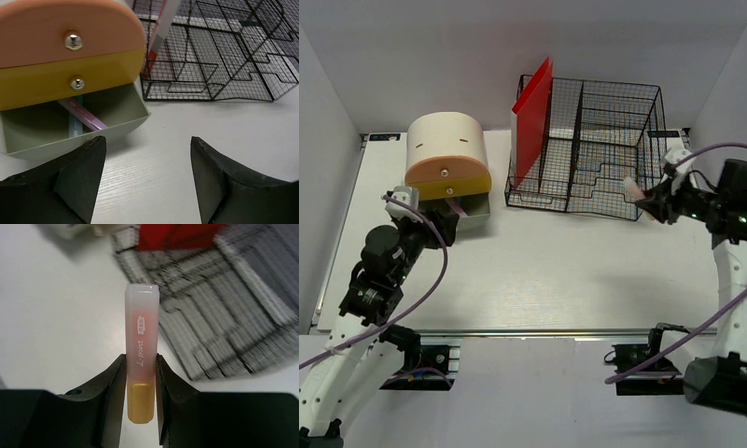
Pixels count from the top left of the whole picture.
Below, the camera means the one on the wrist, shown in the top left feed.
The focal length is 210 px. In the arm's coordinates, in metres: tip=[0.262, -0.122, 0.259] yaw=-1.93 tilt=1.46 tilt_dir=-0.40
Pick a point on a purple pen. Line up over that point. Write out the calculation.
Purple pen: at (87, 117)
Where the gripper would land: (109, 202)
Error right in the image ~ -0.060 m
Error up in the image ~ 0.131 m
Image right, in the arm's axes = (cos(yaw), sin(yaw)) = (cos(-1.93), sin(-1.93)) = (-0.352, -0.936)
Image up, in the arm's axes = (-sin(yaw), cos(yaw)) = (0.936, -0.352)
Move = error right * image right + error up * image up = -0.060 * (-0.352, -0.936) + 0.131 * (0.936, -0.352) = (0.144, 0.010) m
Goal = tip + move = (0.262, -0.122) + (0.144, 0.010) = (0.406, -0.112) m
Length of the move = sqrt(0.144**2 + 0.010**2) = 0.144 m
Lined up before moving (within 0.02 m)? 0.144 >= 0.02, so no
